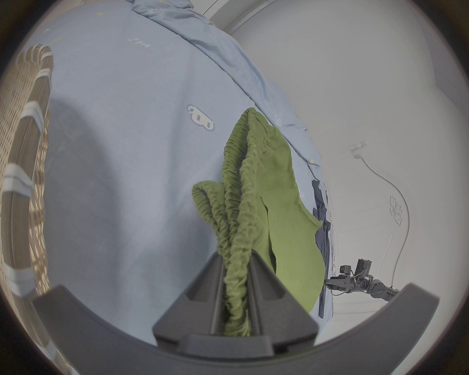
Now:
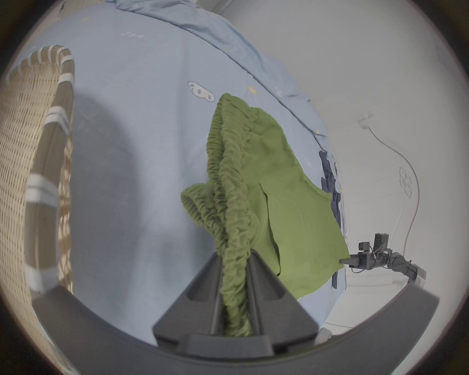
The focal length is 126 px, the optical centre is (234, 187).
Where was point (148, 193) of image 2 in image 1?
[130, 239]
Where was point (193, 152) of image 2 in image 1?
[184, 191]
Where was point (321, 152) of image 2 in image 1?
[314, 181]
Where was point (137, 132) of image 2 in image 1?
[122, 164]
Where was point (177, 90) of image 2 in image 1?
[174, 114]
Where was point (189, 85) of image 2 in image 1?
[188, 109]
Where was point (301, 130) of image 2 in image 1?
[296, 160]
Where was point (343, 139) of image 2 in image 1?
[335, 167]
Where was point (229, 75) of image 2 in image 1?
[232, 100]
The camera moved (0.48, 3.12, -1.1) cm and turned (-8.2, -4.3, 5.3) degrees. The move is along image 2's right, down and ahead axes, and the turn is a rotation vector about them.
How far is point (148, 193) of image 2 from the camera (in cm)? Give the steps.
Same point in image 1: (130, 239)
Lens distortion: too large to triangulate
Estimated depth ≈ 10.1 cm
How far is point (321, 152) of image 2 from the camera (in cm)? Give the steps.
Same point in image 1: (314, 181)
Lens distortion: too large to triangulate
Estimated depth ≈ 61.8 cm
